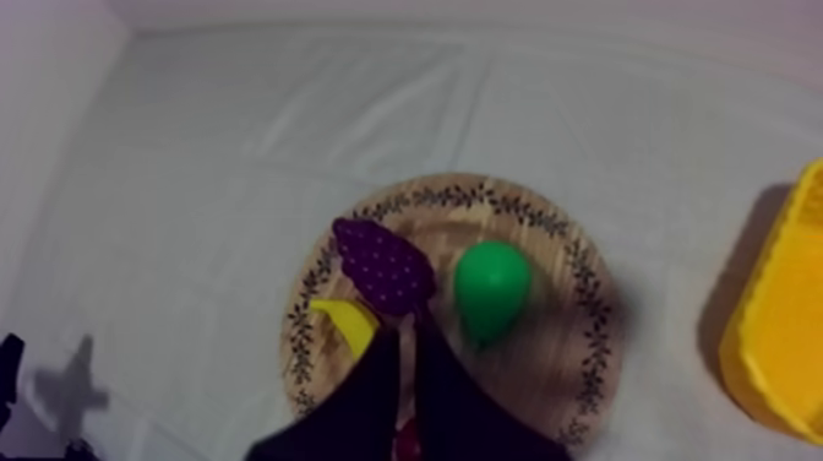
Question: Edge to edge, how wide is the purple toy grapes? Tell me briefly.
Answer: Looks like 5.7 cm.

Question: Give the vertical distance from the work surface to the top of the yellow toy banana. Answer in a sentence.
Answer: It reaches 3.7 cm.

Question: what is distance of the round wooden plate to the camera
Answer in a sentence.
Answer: Its depth is about 36.9 cm.

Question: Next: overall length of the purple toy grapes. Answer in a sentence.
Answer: That's around 11.1 cm.

